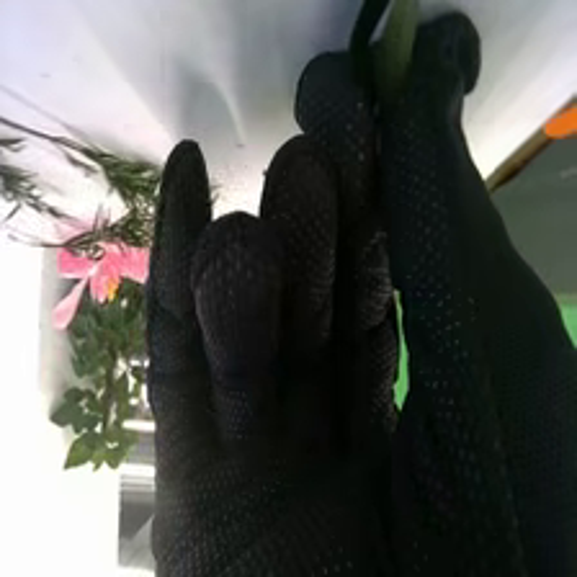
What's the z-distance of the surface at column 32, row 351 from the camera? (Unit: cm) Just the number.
234
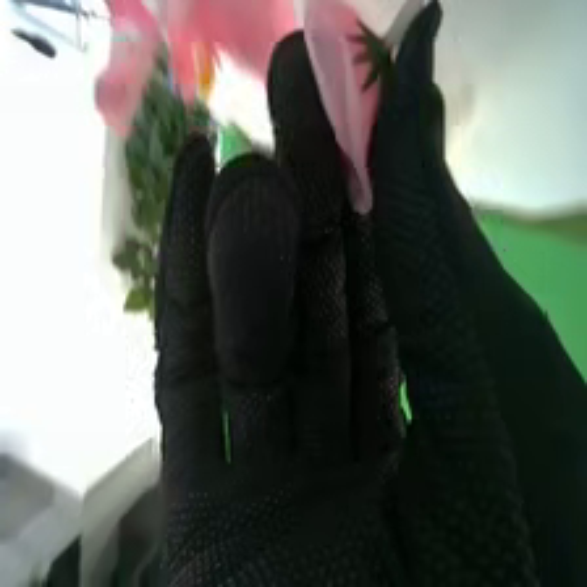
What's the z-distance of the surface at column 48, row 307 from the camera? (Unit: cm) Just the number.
252
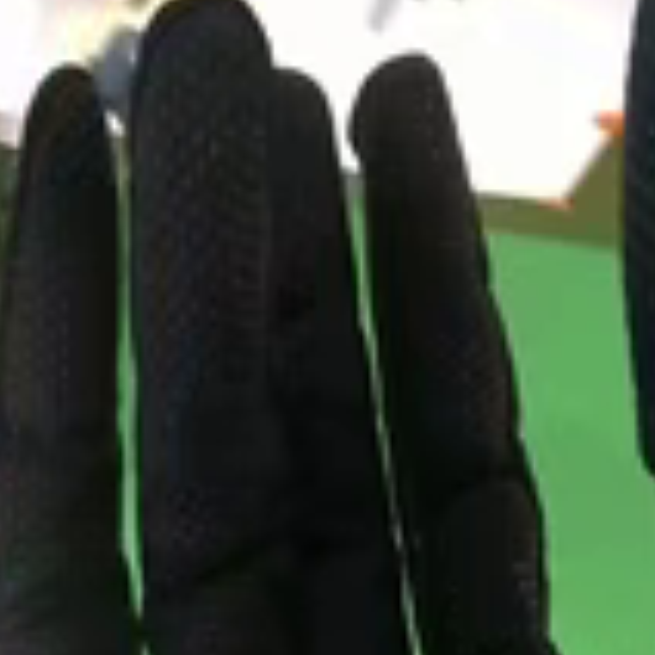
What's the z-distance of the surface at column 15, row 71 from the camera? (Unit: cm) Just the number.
30
